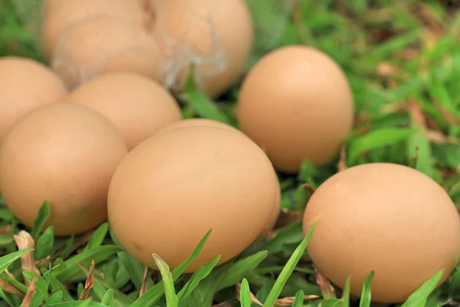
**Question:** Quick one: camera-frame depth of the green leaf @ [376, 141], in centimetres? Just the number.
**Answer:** 32.2

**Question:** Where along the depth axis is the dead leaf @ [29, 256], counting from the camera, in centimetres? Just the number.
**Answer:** 26.8

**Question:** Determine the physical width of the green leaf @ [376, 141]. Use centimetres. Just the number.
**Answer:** 0.7

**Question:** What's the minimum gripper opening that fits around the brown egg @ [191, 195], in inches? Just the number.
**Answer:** 1.6

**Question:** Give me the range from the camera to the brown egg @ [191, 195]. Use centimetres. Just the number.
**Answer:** 24.7

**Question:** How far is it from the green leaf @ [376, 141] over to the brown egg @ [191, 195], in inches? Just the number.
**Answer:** 4.1

